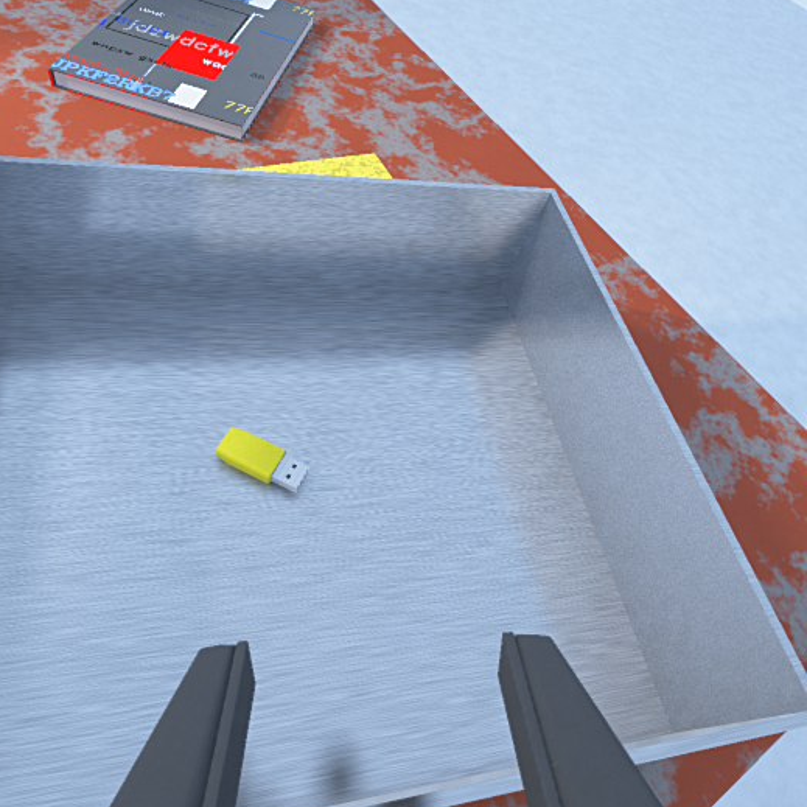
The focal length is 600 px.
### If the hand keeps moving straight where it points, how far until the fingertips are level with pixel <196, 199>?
0.197 m

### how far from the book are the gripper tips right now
0.432 m

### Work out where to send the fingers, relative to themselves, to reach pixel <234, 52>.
0.091 m left, 0.109 m up, 0.413 m forward

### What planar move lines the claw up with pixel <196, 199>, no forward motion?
0.074 m left, 0.048 m up

